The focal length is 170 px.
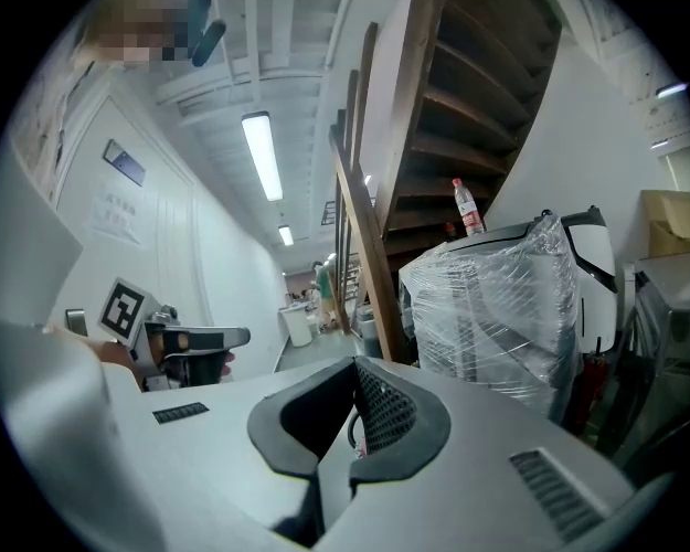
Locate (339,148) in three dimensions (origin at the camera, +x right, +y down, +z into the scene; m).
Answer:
(-0.055, -1.035, 1.165)

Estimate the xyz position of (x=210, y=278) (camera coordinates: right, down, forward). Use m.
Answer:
(-1.091, 0.020, 1.155)

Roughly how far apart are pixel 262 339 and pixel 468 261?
232.1cm

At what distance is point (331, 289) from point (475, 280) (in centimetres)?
291.3

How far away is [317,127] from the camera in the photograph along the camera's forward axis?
133.3 centimetres

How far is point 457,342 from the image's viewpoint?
0.498 meters

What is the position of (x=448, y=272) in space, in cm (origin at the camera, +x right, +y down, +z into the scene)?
(35.2, -1.4, 50.8)

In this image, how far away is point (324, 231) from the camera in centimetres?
437.2

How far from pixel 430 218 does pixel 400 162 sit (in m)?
0.631

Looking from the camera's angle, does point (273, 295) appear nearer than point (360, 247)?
No

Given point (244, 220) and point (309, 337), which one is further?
point (309, 337)

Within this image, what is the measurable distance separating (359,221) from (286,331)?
3249 millimetres

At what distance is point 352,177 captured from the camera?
3.797 feet

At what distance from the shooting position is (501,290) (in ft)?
1.166

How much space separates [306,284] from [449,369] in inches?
169.25

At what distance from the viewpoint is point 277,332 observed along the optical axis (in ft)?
9.352

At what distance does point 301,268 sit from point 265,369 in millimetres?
3023

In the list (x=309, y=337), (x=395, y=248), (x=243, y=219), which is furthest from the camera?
(x=309, y=337)

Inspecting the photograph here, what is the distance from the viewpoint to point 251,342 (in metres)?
1.624

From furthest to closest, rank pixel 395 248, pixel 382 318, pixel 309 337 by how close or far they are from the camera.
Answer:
pixel 309 337, pixel 395 248, pixel 382 318

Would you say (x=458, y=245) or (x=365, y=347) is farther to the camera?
(x=365, y=347)

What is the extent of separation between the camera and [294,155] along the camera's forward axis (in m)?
1.716

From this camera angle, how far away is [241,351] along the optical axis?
134.1 cm
